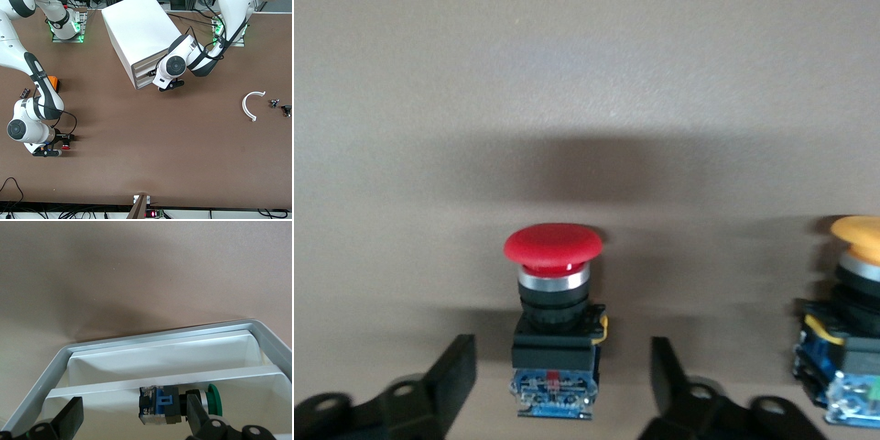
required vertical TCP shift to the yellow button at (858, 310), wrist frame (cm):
up 2.9
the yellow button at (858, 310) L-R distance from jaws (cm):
right 11.4
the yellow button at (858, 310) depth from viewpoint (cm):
13.5
